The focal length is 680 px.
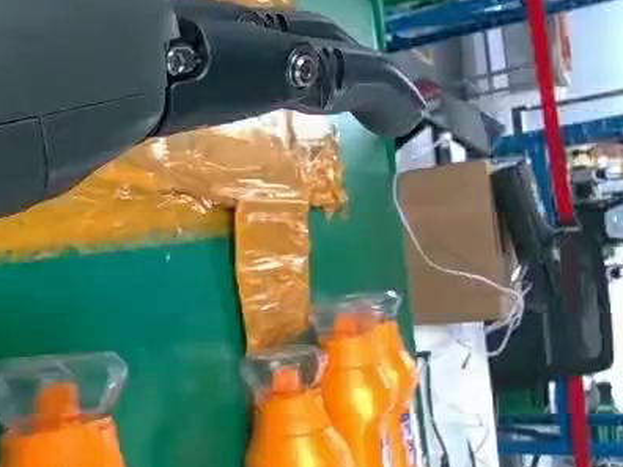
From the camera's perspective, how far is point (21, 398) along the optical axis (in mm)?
257

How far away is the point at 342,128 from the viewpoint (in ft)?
2.31

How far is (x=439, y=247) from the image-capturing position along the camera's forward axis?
0.83 meters

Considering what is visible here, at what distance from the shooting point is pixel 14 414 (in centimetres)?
25.8

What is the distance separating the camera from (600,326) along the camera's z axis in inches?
59.94

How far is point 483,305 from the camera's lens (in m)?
0.81

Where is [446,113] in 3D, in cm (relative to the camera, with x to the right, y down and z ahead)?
(16.3, -14.7, 86.3)

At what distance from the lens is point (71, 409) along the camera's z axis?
262 mm

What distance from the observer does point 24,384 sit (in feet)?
0.84

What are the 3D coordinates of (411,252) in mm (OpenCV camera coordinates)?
(118, 24, 831)

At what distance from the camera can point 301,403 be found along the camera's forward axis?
45.0 centimetres
